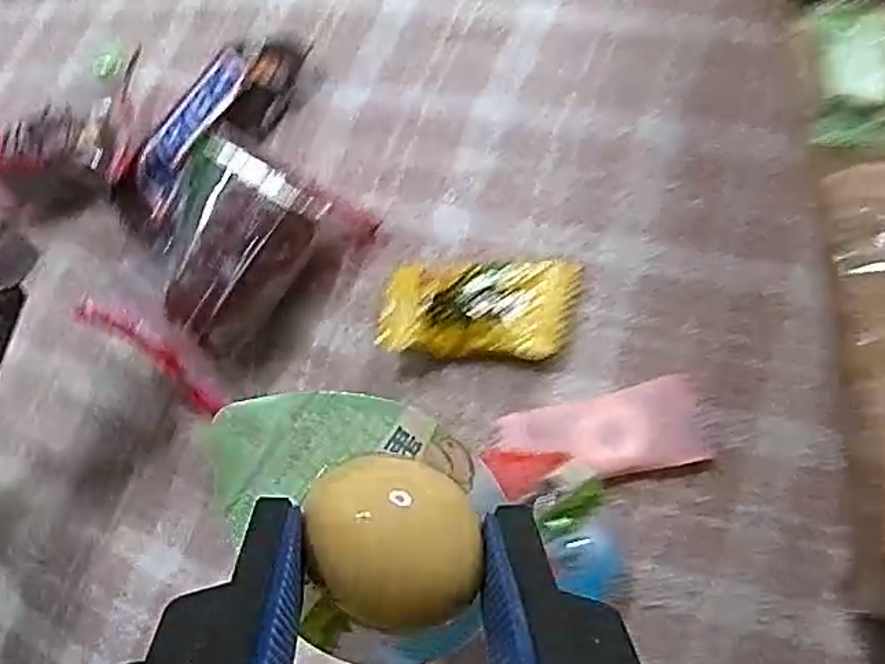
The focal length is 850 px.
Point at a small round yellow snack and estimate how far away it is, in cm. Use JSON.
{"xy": [392, 539], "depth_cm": 11.1}
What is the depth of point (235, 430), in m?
0.132
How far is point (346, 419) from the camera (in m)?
0.128
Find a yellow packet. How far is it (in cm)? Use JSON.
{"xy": [481, 308], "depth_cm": 21.0}
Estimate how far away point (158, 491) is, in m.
0.235
